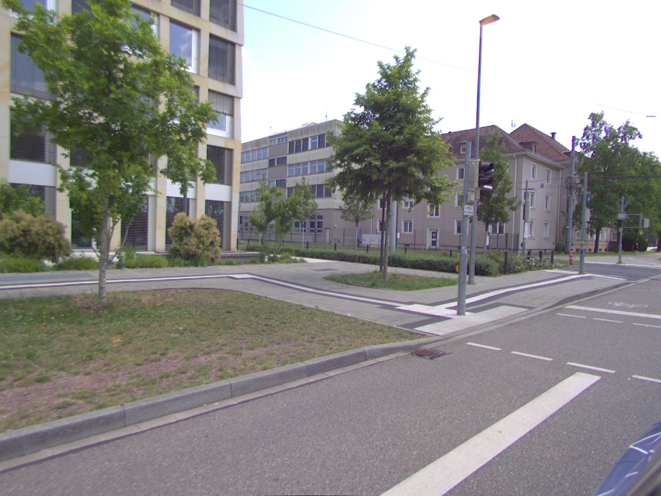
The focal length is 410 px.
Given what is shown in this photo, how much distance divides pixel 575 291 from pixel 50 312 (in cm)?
1247

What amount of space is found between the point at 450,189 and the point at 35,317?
41.9ft

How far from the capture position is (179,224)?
54.1ft

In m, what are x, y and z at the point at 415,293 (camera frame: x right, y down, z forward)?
(2.32, 1.19, 11.36)

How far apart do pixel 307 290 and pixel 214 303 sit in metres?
3.39

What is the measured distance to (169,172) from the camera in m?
7.91

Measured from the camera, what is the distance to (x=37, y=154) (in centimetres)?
2147

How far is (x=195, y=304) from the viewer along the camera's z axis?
8153 millimetres

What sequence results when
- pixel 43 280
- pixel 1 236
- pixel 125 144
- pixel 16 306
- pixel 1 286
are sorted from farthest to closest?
pixel 1 236 > pixel 43 280 > pixel 1 286 > pixel 125 144 > pixel 16 306

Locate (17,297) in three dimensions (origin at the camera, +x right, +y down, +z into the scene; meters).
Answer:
(-6.25, 0.96, 7.93)

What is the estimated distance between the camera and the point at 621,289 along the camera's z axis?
13553 millimetres

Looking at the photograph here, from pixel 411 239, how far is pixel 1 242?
145 feet

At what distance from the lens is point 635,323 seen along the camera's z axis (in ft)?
26.1

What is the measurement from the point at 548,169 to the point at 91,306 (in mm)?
50079

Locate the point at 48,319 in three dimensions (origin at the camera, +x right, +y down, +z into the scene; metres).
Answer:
(-4.56, 1.11, 6.45)

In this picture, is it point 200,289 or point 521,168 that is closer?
point 200,289

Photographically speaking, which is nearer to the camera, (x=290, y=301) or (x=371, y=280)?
(x=290, y=301)

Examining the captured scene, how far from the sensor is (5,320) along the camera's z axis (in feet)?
20.3

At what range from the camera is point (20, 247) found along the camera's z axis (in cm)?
1296

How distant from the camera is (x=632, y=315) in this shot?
29.2 feet

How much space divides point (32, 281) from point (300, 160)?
193 feet

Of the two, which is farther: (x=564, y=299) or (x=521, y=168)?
(x=521, y=168)

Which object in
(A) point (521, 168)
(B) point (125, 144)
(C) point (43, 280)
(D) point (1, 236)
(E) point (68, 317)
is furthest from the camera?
(A) point (521, 168)
